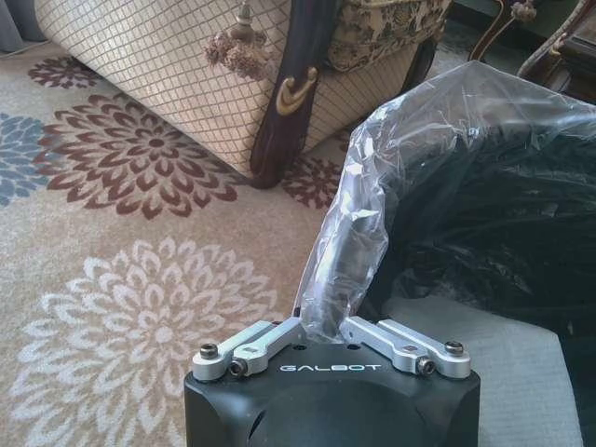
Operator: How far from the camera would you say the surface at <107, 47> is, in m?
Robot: 0.939 m
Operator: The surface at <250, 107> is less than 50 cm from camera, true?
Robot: No
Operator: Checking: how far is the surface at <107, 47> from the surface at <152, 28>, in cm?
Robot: 19.6 cm
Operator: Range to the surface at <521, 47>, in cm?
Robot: 193.3 cm
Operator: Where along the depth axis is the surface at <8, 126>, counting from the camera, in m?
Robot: 0.921 m
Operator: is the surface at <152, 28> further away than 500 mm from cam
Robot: Yes
